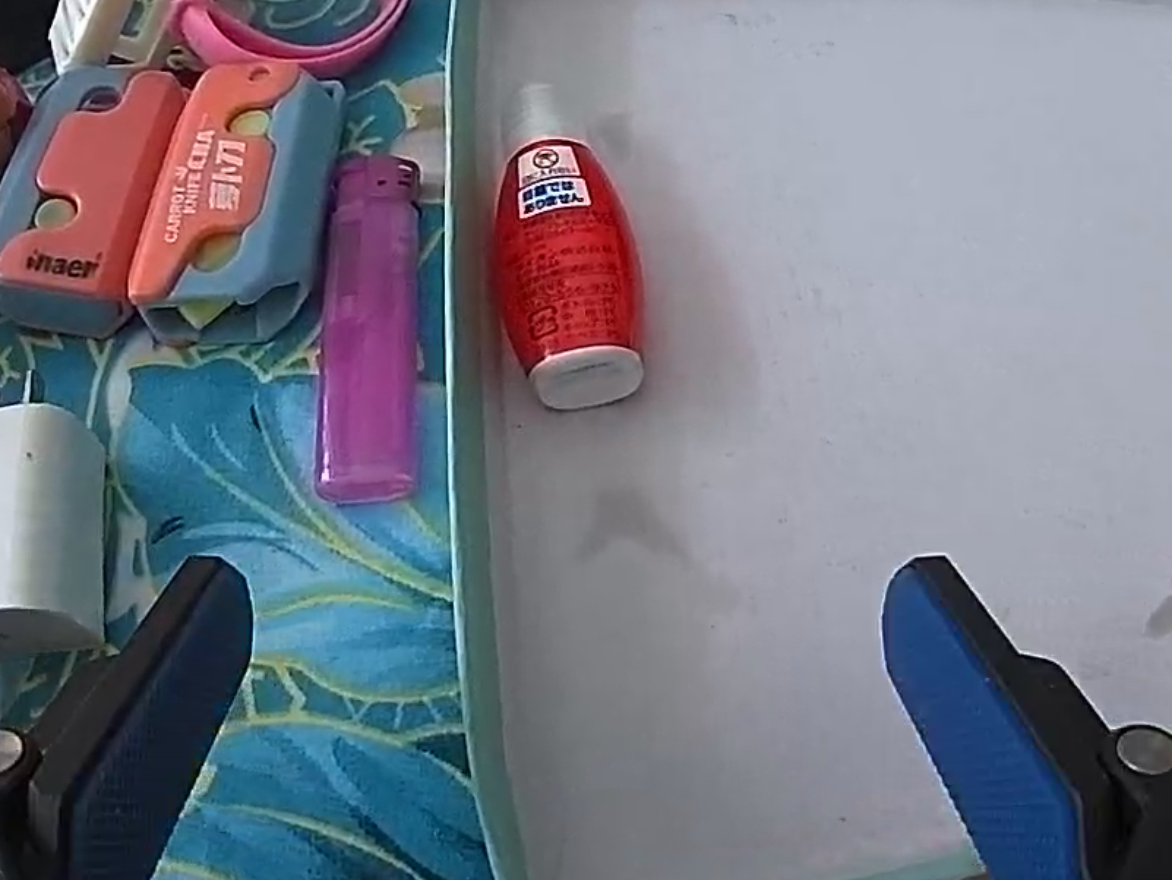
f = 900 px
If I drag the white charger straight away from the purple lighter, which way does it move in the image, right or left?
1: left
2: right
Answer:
1
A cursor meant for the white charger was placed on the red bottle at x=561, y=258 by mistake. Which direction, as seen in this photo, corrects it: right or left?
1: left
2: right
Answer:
1
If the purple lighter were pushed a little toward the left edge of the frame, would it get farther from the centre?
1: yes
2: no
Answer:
1
